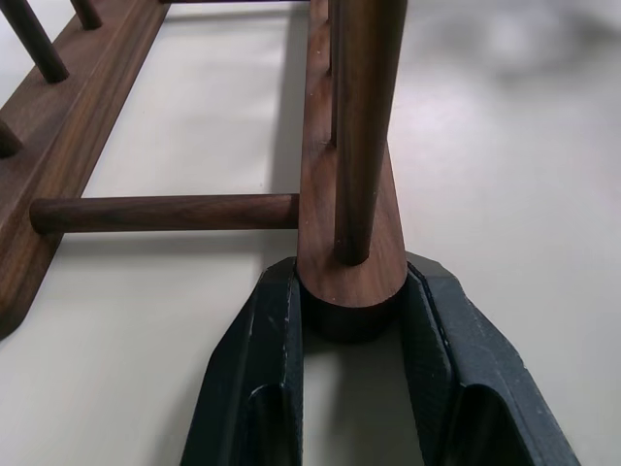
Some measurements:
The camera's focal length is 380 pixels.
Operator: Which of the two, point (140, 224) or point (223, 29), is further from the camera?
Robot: Point (223, 29)
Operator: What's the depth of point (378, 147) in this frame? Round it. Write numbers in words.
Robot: Six centimetres
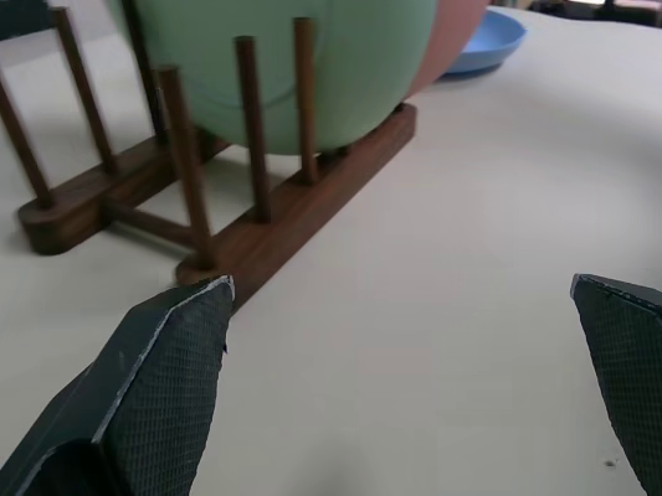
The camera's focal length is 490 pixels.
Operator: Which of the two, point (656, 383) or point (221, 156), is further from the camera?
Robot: Point (221, 156)
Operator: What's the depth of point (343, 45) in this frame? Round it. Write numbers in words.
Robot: Twenty-one centimetres
